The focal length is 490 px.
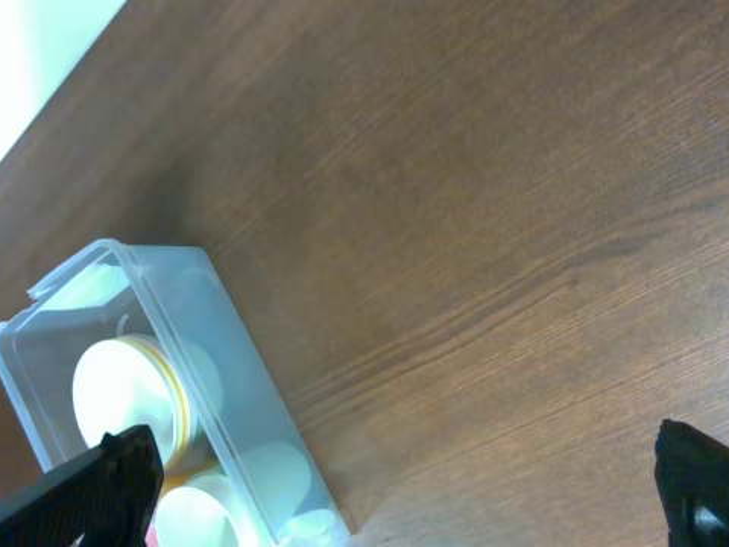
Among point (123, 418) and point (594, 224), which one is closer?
point (594, 224)

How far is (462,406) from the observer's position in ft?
1.21

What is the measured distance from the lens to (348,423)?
0.41 m

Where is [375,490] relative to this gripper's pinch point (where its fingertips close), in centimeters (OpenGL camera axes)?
(0.4, -14.5, -31.3)

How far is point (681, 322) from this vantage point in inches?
11.74

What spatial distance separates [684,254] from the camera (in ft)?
0.96

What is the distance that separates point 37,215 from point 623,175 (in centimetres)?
57.8

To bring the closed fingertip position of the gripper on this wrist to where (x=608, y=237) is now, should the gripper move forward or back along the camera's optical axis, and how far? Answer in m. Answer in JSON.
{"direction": "forward", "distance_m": 0.217}

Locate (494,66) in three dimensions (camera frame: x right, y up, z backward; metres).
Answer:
(0.089, 0.142, -0.331)

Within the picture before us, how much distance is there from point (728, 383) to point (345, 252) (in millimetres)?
277

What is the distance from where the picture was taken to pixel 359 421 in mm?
408

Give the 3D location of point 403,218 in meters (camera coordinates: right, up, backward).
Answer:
(0.030, 0.042, -0.372)

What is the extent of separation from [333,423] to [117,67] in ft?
1.28

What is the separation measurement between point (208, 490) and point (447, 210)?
0.849ft

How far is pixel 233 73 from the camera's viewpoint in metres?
0.42

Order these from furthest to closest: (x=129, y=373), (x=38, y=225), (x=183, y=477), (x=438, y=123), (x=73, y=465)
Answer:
(x=38, y=225) → (x=183, y=477) → (x=129, y=373) → (x=438, y=123) → (x=73, y=465)

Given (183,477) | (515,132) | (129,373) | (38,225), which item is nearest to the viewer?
(515,132)

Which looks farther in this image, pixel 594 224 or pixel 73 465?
pixel 594 224

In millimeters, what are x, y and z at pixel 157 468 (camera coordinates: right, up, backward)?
(-41, -39, -100)

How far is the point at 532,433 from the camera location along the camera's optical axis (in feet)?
1.14

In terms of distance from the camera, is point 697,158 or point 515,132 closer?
point 697,158

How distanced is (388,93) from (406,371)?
0.696 ft

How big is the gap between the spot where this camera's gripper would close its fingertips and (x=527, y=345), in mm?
271

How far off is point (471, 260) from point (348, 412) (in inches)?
6.49

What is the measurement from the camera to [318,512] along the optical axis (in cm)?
40.6

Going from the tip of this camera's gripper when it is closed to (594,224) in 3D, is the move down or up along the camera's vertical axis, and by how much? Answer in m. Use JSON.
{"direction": "up", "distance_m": 0.067}

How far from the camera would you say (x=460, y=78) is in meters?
0.34
